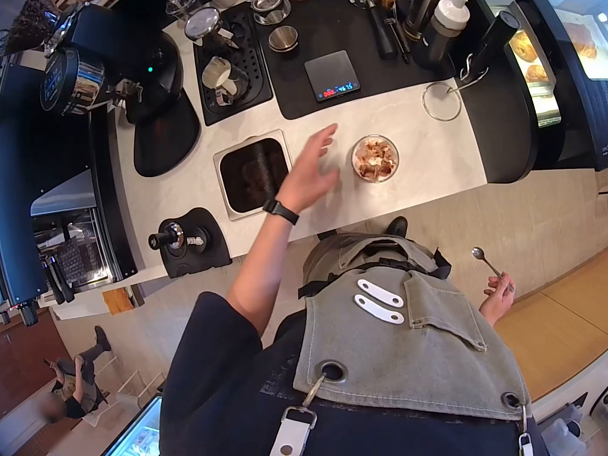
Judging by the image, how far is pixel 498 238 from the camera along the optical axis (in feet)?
4.340

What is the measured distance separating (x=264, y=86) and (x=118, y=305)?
93.6 centimetres

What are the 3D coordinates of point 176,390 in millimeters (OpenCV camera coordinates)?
(-124, 151, 195)

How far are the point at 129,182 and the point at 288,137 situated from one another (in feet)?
1.558

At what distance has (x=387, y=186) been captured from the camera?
518mm

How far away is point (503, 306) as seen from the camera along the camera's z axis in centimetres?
47.1

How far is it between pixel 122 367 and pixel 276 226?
9.570ft

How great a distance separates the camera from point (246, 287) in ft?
1.370

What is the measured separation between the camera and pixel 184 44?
545 mm

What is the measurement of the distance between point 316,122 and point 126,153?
54.4 cm

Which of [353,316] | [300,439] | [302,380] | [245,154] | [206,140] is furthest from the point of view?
[245,154]

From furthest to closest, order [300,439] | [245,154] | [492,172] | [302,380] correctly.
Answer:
[245,154] > [492,172] > [302,380] > [300,439]

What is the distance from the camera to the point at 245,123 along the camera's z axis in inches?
21.53

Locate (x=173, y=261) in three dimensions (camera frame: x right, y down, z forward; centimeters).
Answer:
(-34.3, 9.0, 63.2)

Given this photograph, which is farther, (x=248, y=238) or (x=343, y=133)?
(x=248, y=238)

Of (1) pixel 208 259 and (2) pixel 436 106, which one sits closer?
(2) pixel 436 106

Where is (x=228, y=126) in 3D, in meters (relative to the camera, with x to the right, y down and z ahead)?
(-0.176, -0.227, 0.556)

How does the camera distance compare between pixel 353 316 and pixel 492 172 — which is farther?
pixel 492 172

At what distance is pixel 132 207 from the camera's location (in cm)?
63.4

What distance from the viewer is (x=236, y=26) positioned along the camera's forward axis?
516mm

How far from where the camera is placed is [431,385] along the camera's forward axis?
0.178m

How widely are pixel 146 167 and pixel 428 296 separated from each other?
696 mm

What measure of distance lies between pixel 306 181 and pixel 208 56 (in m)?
0.428
